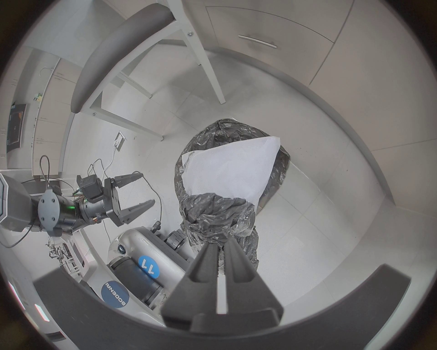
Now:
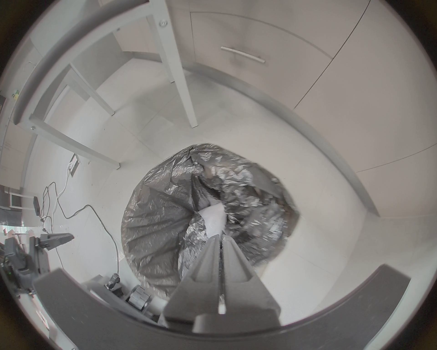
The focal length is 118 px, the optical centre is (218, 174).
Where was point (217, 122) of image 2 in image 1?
[242, 98]
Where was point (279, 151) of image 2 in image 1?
[297, 123]
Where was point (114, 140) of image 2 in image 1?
[156, 118]
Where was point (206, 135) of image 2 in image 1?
[233, 110]
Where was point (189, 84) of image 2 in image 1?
[215, 65]
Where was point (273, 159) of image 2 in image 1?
[291, 130]
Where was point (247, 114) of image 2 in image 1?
[269, 90]
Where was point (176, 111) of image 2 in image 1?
[206, 90]
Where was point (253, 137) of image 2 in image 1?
[273, 110]
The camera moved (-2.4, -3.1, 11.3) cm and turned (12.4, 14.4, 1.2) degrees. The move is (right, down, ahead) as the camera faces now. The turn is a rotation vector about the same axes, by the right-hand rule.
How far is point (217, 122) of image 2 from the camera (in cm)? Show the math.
Same point in image 1: (242, 98)
Lens distortion: too large to triangulate
Depth by eye ~ 44.9 cm
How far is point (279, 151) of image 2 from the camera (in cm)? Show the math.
Same point in image 1: (297, 123)
Lens distortion: too large to triangulate
Depth by eye ~ 43.5 cm
